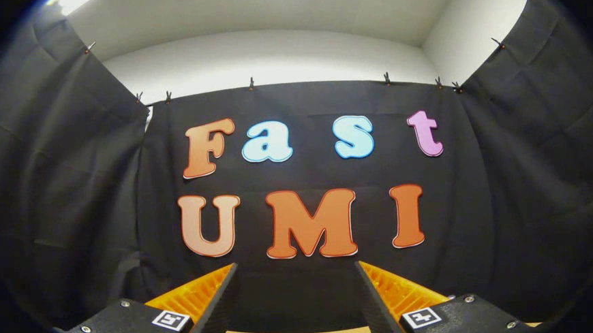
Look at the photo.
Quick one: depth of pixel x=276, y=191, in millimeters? Around 908 millimeters
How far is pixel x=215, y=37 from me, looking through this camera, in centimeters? Around 190.6 centimeters
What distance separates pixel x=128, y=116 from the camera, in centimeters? Around 99.0 centimeters
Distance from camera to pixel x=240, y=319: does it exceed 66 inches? No
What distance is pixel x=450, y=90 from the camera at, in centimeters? Around 117.3 centimeters
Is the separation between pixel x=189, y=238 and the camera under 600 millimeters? No
